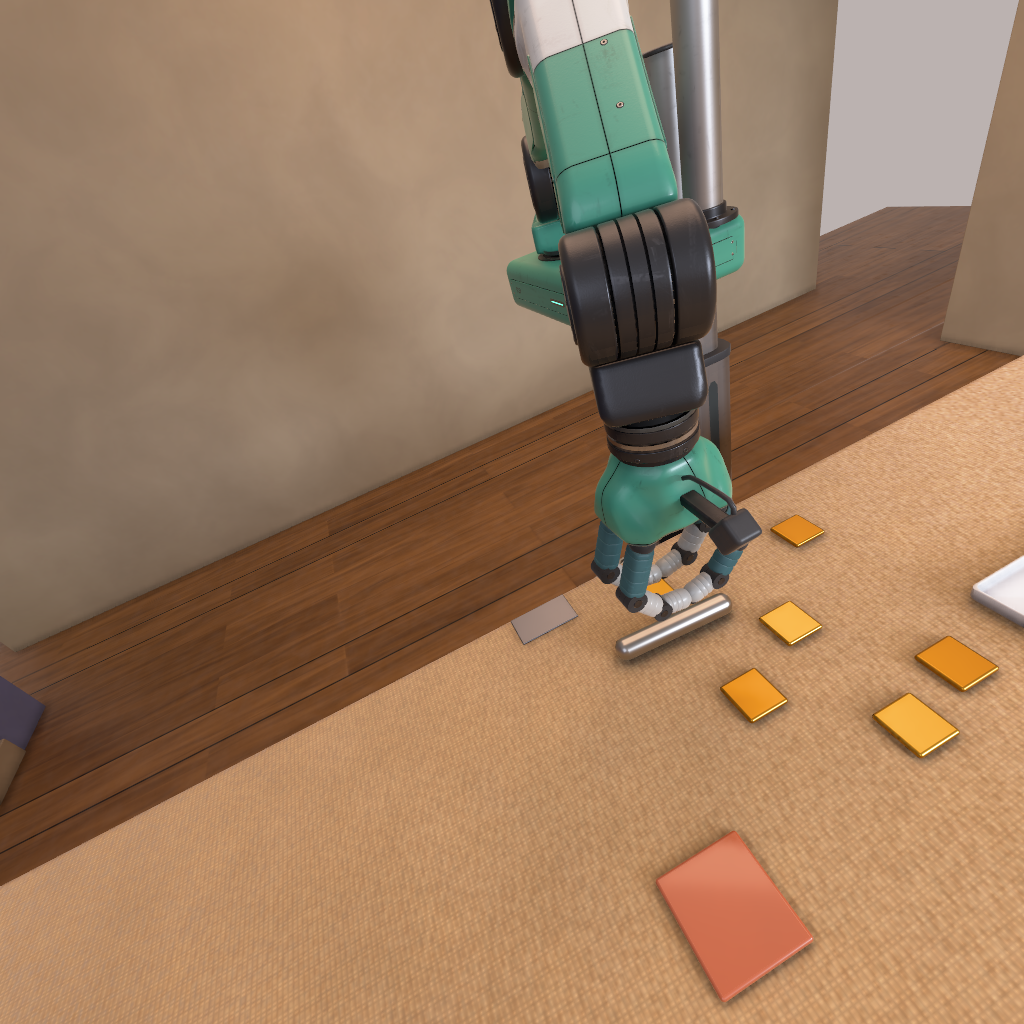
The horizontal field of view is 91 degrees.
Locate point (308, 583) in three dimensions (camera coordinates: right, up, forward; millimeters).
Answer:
(-812, -285, 1998)

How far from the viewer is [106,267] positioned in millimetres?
1701

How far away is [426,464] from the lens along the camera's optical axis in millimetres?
2490

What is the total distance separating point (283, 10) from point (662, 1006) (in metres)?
2.393

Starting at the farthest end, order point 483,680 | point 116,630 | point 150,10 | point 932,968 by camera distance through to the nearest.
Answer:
point 116,630 > point 150,10 > point 483,680 > point 932,968

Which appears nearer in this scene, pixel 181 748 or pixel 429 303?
pixel 181 748

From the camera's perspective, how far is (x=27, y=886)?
49.4 centimetres

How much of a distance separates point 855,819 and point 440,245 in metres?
2.199

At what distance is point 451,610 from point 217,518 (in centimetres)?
129.6

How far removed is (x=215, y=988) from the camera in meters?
0.383

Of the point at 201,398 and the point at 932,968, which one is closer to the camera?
the point at 932,968

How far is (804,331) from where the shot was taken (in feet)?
8.180

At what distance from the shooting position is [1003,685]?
1.296 ft

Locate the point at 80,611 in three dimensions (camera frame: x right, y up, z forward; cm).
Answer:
(-191.2, -44.1, 221.8)

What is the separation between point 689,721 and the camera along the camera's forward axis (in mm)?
441

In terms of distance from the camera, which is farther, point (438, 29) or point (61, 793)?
point (438, 29)

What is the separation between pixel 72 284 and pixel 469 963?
225.4 cm

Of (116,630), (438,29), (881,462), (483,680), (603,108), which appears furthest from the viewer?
(116,630)

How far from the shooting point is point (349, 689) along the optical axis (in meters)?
1.516

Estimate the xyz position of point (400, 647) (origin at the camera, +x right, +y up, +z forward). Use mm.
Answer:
(-355, -431, 1592)

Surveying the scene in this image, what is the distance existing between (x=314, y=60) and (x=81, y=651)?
238.7cm

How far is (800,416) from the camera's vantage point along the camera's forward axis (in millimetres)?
1956

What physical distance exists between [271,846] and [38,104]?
7.093 feet
